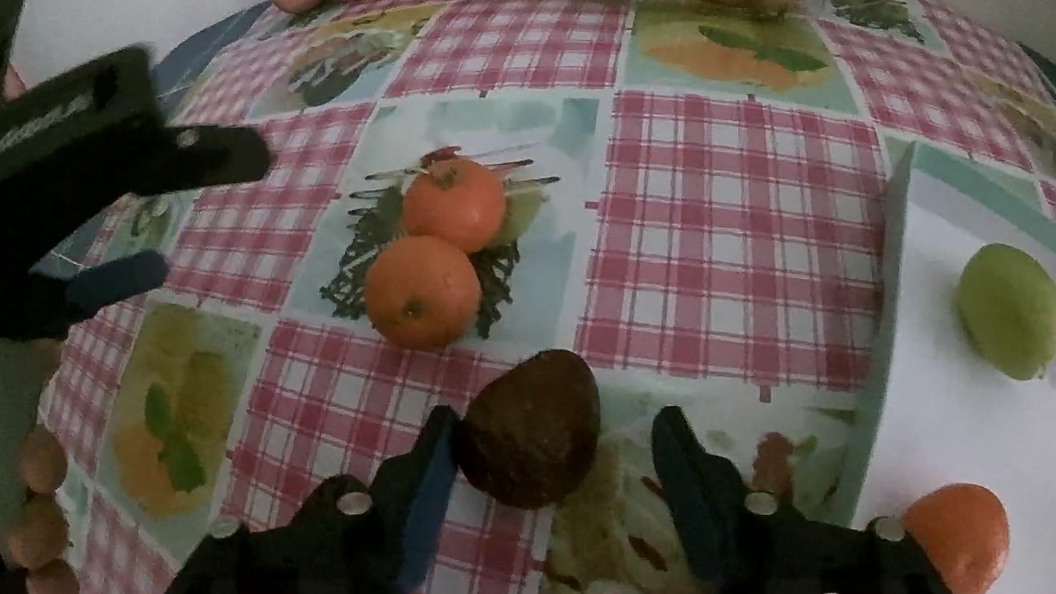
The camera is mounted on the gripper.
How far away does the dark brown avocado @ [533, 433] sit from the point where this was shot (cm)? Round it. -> 11 cm.
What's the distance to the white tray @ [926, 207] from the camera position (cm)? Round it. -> 14 cm.
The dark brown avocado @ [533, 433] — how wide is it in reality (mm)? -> 42 mm.
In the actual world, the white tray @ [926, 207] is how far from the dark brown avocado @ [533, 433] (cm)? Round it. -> 18 cm.
